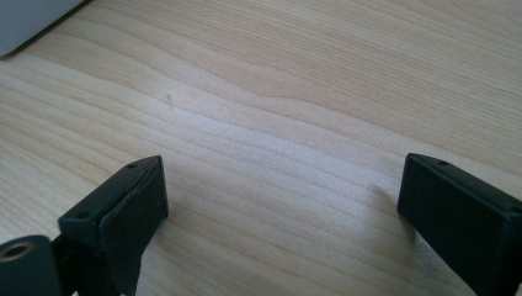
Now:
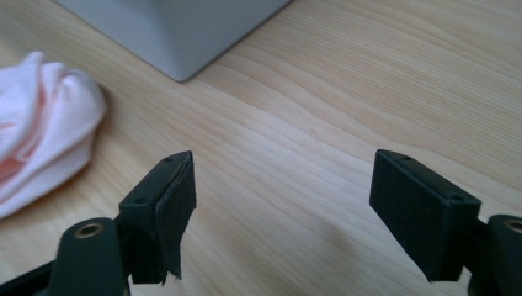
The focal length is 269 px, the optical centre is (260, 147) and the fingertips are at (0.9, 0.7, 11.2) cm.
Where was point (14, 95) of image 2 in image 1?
out of view
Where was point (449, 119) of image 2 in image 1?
[324, 63]
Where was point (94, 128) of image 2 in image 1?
out of view
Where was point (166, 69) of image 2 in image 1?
out of view
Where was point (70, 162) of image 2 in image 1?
out of view
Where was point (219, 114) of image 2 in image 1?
[52, 91]
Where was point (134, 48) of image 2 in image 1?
out of view
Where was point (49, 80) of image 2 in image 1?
out of view
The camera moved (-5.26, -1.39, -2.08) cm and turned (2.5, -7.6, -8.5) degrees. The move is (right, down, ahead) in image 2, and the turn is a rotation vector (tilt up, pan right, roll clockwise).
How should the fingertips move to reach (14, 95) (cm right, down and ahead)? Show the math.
Match in image 1: out of view, so can't triangulate
Depth ≈ 13.9 cm
Right of the camera ≈ -12.9 cm
Down from the camera ≈ -2.7 cm
From the fingertips = (right, down, depth) - fingertips = (-12.9, -2.7, 13.9) - (0.9, 0.7, 11.2) = (-13.8, -3.4, 2.7) cm
Between the fingers? no
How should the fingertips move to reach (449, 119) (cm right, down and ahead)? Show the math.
Match in image 1: (324, 63)
Lens distortion: small
Without the rotation = (324, 63) rotated by (-2.5, 7.6, 8.5) degrees = (373, 86)
Shift in x = 373 - 449 = -76 px
Pixels from centre = 373 - 260 = 113 px
Depth = (focal length × move right - pixels from centre × move ahead) / shift = (269 × (-5.26) - 113 × (-2.08)) / (-76) = (-1414.94 - (-235.04)) / (-76) = -1179.9 / (-76) = 15.5 cm
Right of the camera ≈ 11.1 cm
Down from the camera ≈ -1.7 cm
From the fingertips = (right, down, depth) - fingertips = (11.1, -1.7, 15.5) - (0.9, 0.7, 11.2) = (10.2, -2.4, 4.3) cm
Between the fingers? no
